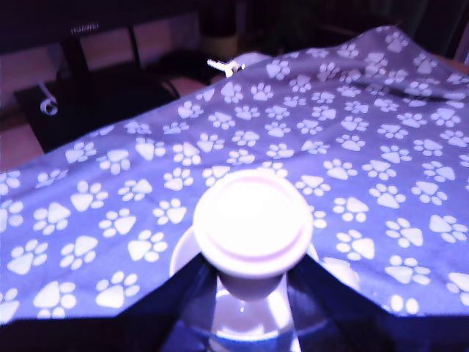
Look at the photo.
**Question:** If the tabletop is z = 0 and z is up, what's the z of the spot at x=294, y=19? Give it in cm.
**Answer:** Approx. 5.0 cm.

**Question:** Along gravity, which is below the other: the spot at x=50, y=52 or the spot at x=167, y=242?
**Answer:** The spot at x=167, y=242.

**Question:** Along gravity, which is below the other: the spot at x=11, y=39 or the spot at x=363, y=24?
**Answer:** The spot at x=363, y=24.

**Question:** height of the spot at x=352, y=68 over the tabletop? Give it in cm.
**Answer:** Approx. 1.8 cm.

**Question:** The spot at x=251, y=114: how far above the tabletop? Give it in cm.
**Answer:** Approx. 0.0 cm.

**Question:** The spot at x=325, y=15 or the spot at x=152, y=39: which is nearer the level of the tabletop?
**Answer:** The spot at x=152, y=39.

